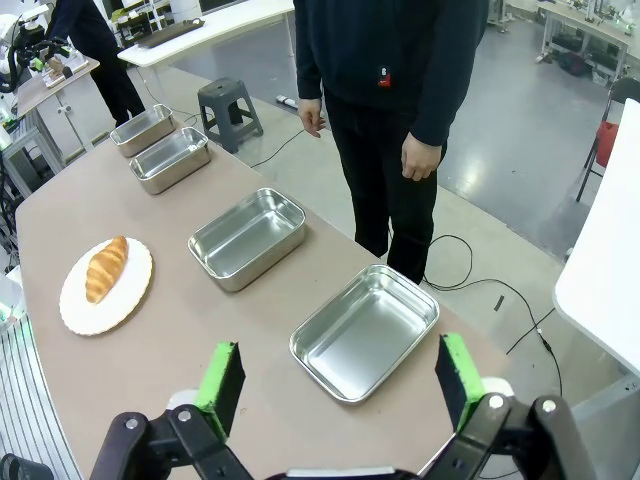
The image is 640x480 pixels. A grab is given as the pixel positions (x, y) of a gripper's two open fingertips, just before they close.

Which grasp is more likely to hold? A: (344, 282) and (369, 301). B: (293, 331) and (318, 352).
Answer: A

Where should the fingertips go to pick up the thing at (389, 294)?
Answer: [[323, 298], [354, 318]]

